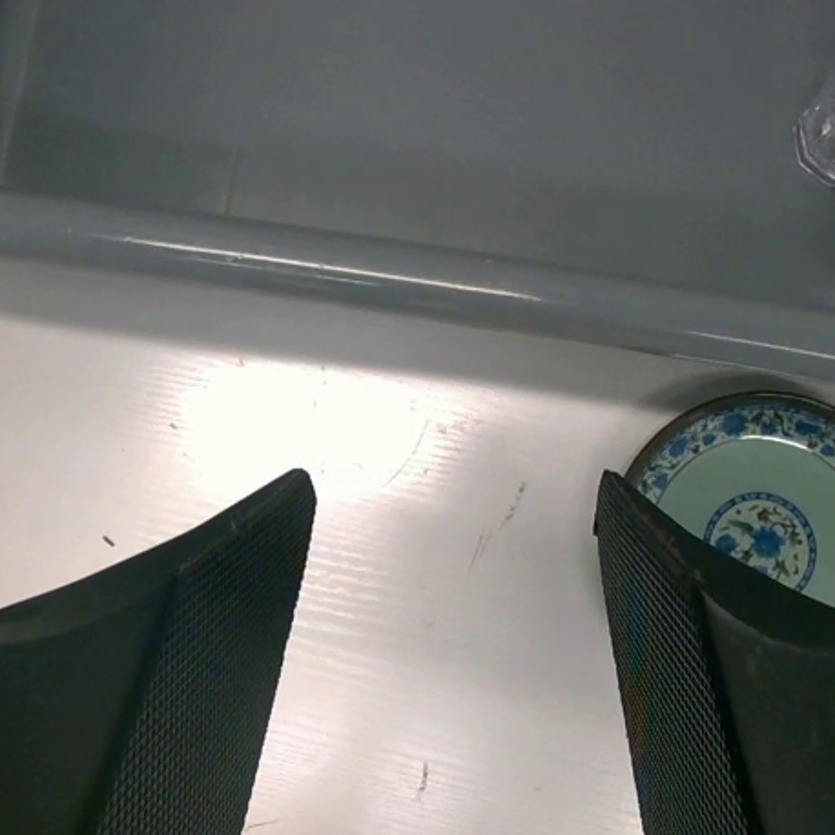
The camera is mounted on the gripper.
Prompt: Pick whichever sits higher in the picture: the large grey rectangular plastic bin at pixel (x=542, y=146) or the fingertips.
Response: The large grey rectangular plastic bin at pixel (x=542, y=146).

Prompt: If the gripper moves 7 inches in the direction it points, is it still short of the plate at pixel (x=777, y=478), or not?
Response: No.

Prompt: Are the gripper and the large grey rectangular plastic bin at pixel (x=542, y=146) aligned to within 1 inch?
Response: No.

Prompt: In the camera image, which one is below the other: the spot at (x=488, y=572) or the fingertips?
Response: The spot at (x=488, y=572).

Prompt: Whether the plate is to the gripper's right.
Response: Yes.

